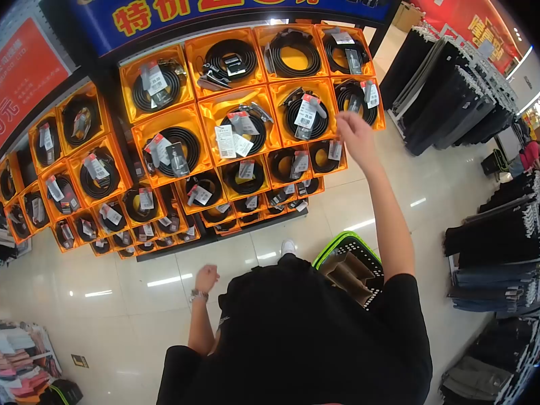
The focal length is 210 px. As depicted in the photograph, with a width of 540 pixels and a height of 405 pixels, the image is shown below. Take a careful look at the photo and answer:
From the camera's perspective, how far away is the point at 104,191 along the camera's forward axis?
0.399 meters

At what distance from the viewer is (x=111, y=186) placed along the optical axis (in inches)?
15.63

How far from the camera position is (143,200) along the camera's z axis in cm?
60.9

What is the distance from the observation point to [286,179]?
71.5cm

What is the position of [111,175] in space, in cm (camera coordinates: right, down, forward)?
(-37.8, -7.0, 39.1)

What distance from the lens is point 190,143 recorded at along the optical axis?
0.410 meters

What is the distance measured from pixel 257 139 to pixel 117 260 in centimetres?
169.4

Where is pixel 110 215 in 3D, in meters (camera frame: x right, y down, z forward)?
(-0.573, 0.041, 0.592)

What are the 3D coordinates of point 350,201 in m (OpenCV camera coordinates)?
(0.695, -0.013, 1.699)

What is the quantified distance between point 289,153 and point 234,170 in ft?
0.626

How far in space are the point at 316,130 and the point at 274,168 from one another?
0.267 meters

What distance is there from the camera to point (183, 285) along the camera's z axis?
140.5cm

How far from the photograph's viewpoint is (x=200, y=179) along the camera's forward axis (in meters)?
0.674

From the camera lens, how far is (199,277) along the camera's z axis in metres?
0.606

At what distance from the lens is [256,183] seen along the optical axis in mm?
713

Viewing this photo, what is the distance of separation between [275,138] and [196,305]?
495 mm

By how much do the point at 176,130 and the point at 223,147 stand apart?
4.41 inches

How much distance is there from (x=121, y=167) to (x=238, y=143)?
28.6 cm
